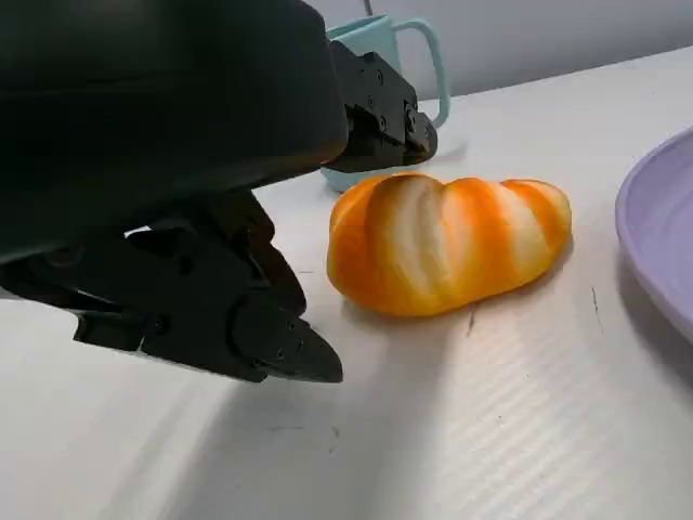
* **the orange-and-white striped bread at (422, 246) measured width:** 52 mm.
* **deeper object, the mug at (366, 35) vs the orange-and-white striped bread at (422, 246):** The mug.
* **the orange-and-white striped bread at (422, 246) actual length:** 91 mm.
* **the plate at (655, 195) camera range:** 172 mm.
